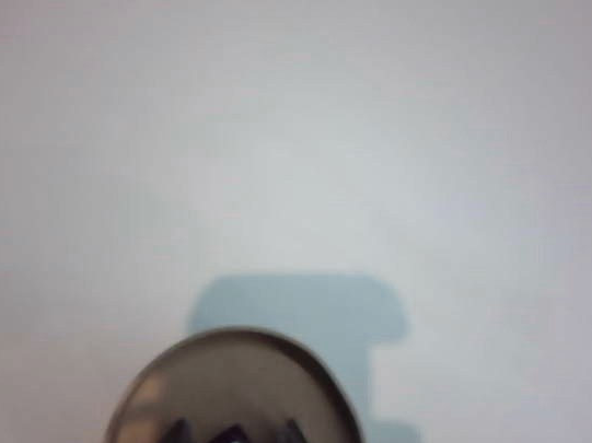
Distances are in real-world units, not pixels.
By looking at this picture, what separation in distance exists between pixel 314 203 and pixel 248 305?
54 millimetres

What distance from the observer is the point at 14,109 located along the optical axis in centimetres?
23.2

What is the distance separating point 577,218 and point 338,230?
106 millimetres

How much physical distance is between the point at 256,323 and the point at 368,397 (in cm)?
5.2

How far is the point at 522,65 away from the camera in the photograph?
0.25m

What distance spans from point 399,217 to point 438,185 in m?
0.02

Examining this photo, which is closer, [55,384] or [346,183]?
[55,384]

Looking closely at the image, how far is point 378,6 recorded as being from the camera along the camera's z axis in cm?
26.3

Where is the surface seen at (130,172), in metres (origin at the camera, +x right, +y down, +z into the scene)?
(-0.074, -0.022, 0.223)

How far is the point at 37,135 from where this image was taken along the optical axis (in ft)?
0.75

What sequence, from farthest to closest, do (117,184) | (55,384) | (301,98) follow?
(301,98) → (117,184) → (55,384)

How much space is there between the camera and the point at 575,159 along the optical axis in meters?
0.23

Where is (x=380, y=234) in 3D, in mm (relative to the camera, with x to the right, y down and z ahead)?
(37, 6, 218)

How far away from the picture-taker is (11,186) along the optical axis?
0.22 meters

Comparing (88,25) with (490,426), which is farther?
(88,25)

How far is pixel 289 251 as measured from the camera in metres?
0.21

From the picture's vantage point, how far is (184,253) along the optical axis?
0.21 metres

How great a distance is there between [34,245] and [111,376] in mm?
66

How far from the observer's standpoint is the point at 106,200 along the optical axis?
0.22m

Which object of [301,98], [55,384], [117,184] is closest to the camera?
[55,384]

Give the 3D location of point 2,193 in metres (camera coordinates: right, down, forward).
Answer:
(-0.129, -0.012, 0.216)

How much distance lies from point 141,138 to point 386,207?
0.12 meters

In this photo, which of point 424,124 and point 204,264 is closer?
point 204,264
